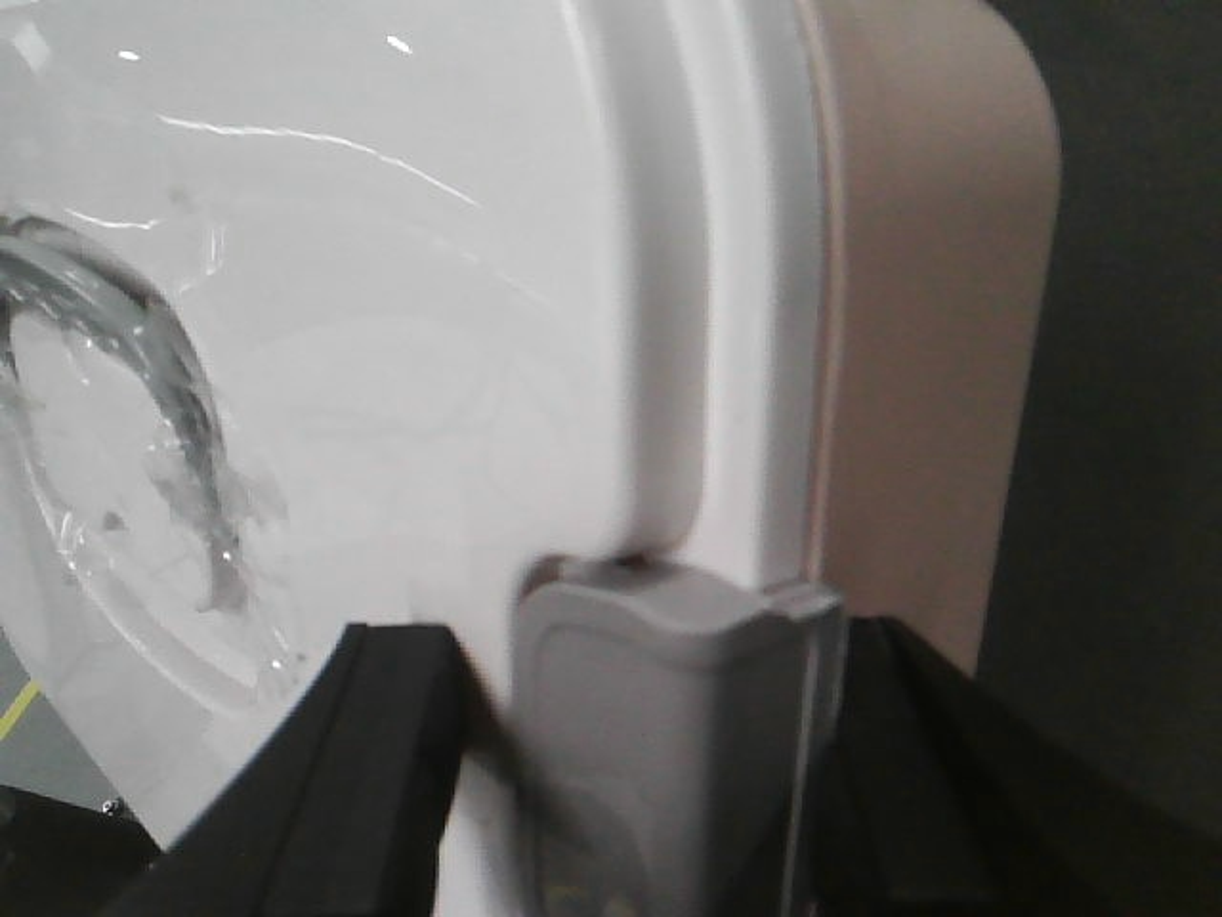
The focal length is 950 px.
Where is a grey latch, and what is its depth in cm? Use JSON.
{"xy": [676, 692], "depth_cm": 8.2}
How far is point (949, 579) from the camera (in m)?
0.114
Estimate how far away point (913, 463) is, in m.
0.098
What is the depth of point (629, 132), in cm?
7.8
